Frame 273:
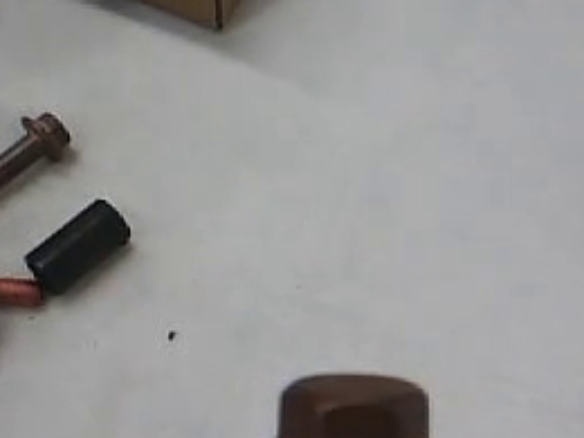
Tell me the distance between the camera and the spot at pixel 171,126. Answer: The spot at pixel 171,126 sits about 42 cm away.
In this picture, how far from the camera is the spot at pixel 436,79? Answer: I'd estimate 43 cm.
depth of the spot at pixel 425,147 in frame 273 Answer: Estimated at 42 cm.
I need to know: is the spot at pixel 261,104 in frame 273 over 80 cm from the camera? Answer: Nope
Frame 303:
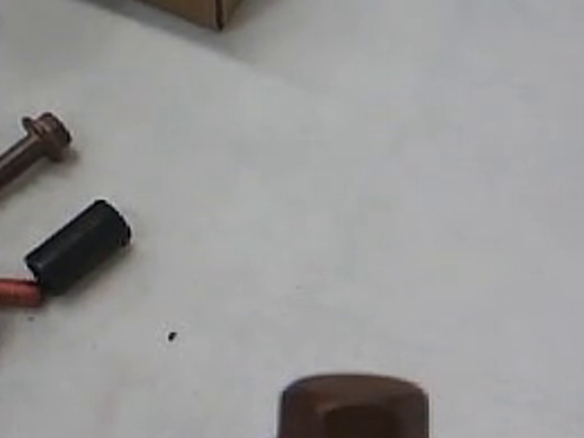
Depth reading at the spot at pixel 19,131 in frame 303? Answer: I'd say 42 cm.
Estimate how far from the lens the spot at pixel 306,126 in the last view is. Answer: Depth: 42 cm.
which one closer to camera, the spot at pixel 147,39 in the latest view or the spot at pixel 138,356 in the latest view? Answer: Looks like the spot at pixel 138,356 in the latest view.
